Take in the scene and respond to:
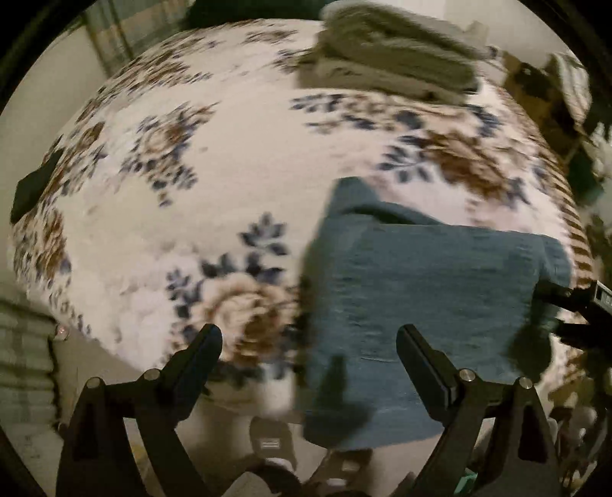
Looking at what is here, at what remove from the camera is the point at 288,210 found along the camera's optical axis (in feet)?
0.76

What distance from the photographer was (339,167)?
0.807 ft

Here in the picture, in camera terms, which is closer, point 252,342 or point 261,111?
point 252,342

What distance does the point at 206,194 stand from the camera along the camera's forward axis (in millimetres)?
249

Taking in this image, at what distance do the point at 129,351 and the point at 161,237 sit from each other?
0.468 ft

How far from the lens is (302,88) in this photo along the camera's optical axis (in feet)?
1.07

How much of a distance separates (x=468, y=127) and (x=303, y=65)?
0.35 m

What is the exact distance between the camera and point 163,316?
0.673ft

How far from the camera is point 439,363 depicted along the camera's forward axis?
7.5 centimetres

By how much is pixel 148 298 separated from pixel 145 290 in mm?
12

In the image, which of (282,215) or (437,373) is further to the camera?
(282,215)

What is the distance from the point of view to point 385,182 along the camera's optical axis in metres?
0.23

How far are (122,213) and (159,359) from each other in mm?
223

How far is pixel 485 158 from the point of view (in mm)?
250

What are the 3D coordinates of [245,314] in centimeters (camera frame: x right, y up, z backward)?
(-5.7, -5.1, -20.0)

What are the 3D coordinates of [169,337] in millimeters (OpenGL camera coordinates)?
(-143, -82, -197)

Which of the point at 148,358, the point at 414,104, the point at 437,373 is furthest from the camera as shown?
the point at 414,104

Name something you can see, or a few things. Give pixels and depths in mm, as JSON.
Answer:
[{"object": "floral blanket", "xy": [230, 172], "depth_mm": 256}]
